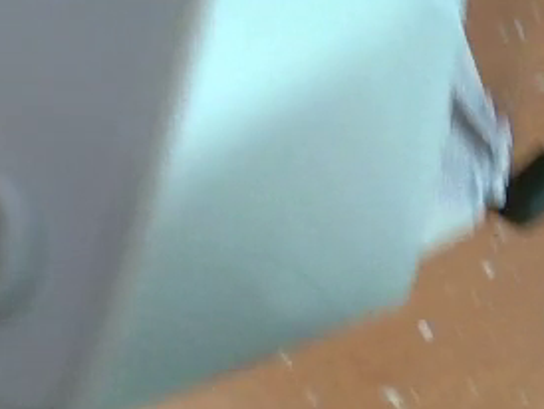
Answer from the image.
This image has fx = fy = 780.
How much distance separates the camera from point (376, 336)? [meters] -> 0.24 meters
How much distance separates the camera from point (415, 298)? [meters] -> 0.25 meters
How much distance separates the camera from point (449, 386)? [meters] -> 0.26 meters
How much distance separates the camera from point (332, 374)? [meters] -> 0.22 meters
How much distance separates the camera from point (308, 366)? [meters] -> 0.22 meters
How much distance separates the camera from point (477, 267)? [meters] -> 0.28 meters
